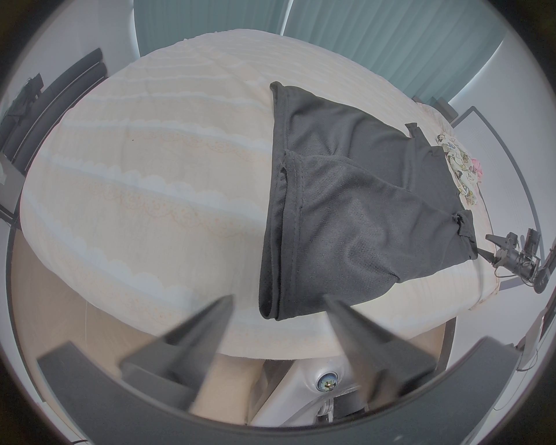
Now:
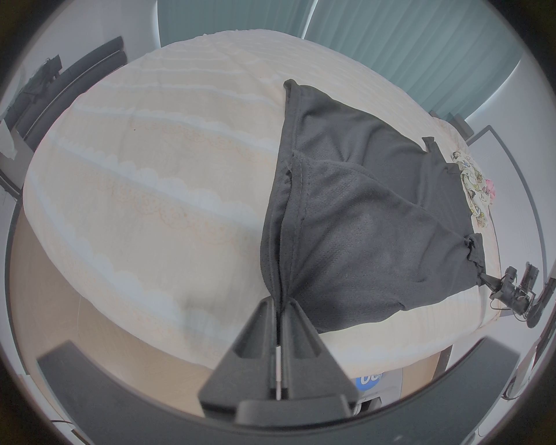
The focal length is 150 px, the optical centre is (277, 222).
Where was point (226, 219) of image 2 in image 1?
[234, 214]
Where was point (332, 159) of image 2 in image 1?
[320, 154]
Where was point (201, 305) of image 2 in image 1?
[220, 293]
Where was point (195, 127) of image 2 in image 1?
[192, 134]
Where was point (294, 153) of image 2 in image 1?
[286, 152]
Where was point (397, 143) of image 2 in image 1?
[381, 132]
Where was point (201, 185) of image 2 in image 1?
[207, 187]
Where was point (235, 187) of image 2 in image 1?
[238, 186]
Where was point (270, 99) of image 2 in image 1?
[258, 101]
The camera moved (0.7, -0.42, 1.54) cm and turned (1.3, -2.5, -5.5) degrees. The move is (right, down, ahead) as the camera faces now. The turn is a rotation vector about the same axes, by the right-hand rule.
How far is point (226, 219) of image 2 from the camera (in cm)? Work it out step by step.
Same point in image 1: (234, 214)
Lens distortion: small
Without the rotation = (234, 214) rotated by (-1.3, 2.5, 5.5) degrees = (242, 214)
Disparity in x = 242 − 226 = 16 px
Pixels from centre = 242 − 277 = -35 px
Depth = (focal length × move right − pixels from centre × move ahead) ÷ disparity = (150 × 0.7 − (-35) × 1.54) ÷ 16 = (105 − (-53.9)) ÷ 16 = 158.9 ÷ 16 = 9.9 cm
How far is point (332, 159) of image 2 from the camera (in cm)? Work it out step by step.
Same point in image 1: (320, 154)
Lens distortion: small
Without the rotation = (320, 154) rotated by (-1.3, 2.5, 5.5) degrees = (333, 162)
Disparity in y = 162 − 159 = 3 px, too small to triangulate
Depth ≈ 13.7 cm
